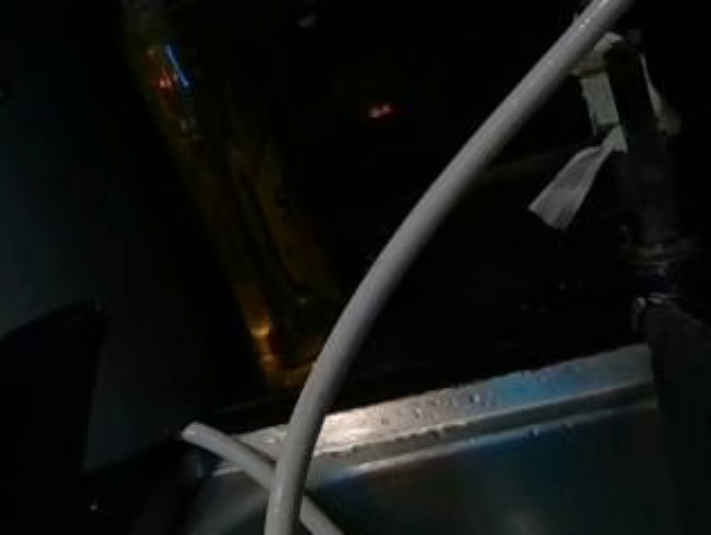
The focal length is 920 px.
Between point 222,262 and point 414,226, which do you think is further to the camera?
point 222,262

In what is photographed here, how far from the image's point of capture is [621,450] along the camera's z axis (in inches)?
16.55

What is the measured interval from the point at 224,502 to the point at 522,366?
0.534ft

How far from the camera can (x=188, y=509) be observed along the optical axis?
472mm

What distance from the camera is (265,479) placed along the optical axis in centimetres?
45.4

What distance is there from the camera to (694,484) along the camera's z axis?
0.316ft

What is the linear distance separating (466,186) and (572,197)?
0.098 meters

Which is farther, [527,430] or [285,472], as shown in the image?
[527,430]

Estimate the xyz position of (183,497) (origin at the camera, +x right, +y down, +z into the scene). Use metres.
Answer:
(-0.088, 0.117, 0.476)

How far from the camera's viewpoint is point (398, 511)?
44.6cm

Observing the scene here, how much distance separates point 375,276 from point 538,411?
12.9cm

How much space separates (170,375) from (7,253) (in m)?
0.105

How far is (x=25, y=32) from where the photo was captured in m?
0.409

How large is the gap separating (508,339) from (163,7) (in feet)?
0.767

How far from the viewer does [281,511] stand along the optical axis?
0.321 m

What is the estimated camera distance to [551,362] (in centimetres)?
44.3

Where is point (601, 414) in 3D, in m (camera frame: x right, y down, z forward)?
(0.110, 0.065, 0.424)

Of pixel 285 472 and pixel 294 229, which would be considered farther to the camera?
pixel 294 229

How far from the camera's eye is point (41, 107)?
0.421 meters

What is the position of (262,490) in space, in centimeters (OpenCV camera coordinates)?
(-4.7, 11.0, 46.6)

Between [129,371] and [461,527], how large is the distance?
17.9 centimetres
